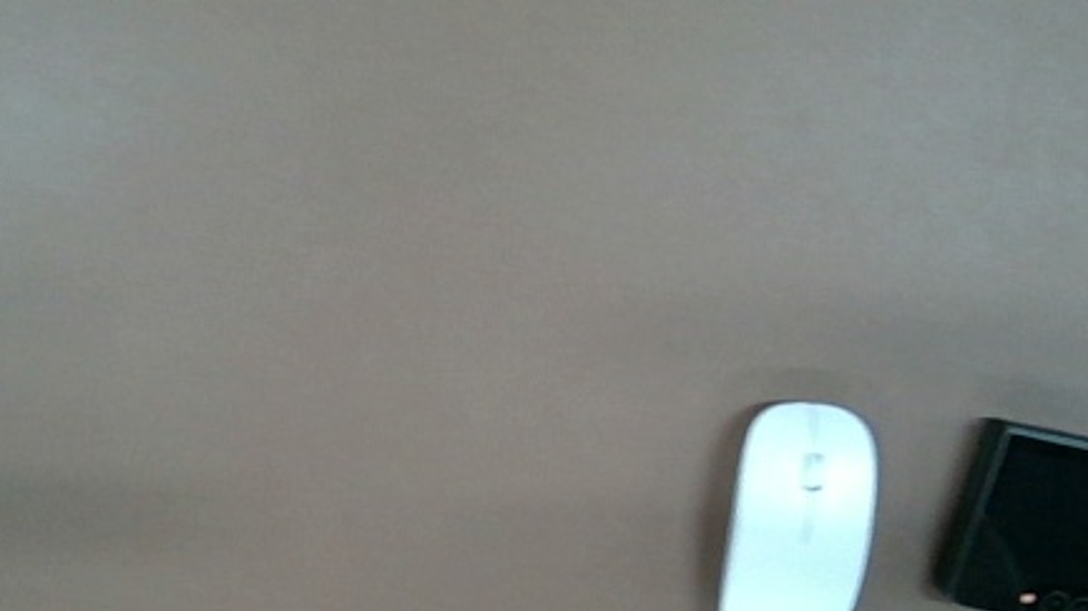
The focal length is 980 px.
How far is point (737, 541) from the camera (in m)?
0.407
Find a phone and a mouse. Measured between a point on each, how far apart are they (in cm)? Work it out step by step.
Phone: at (1051, 519), depth: about 41.6 cm
Mouse: at (797, 524), depth: about 40.3 cm
Gap in the image plane: about 11.5 cm
Depth gap = 41.6 - 40.3 = 1.3 cm
Total distance = sqrt(gap in the image plane^2 + depth gap^2) = sqrt(11.5^2 + 1.3^2) = 11.6 cm
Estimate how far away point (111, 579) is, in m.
0.427
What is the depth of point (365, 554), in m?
0.427
